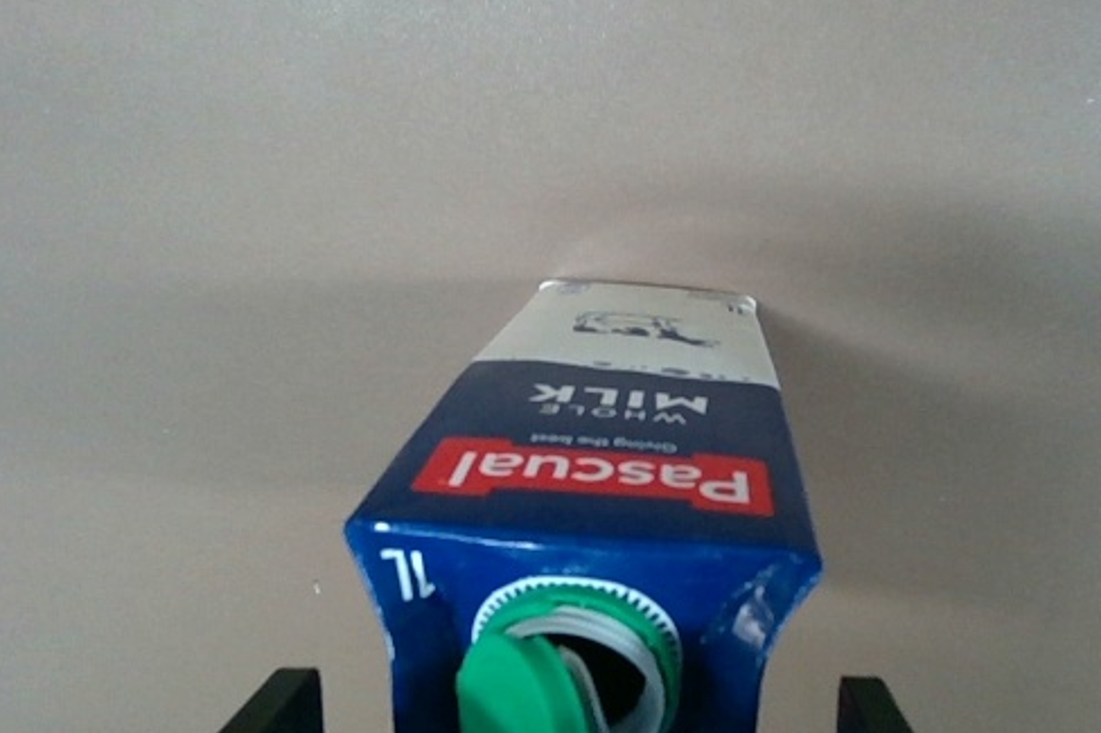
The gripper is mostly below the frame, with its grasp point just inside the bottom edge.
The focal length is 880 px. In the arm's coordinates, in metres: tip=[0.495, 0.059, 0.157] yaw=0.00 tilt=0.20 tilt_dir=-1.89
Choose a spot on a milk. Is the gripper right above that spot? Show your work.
Milk: at (585, 585)
Spot straight below the gripper: (581, 723)
Offset right in the picture ≈ 0.007 m
Offset up in the picture ≈ 0.045 m
Picture right, in the arm's axes = (cos(yaw), sin(yaw)) = (cos(0.00), sin(0.00)) = (1.000, 0.000)
Picture up, in the arm's axes = (-sin(yaw), cos(yaw)) = (0.000, 1.000)
Move = offset right × picture right + offset up × picture up = 0.007 × (1.000, 0.000) + 0.045 × (0.000, 1.000) = (0.007, 0.045) m
New position = tip + move = (0.495, 0.059) + (0.007, 0.045) = (0.502, 0.104) m
Length of the move = √(0.007² + 0.045²) = 0.046 m
Lined up (within 0.02 m)? 0.046 ≥ 0.02, so no
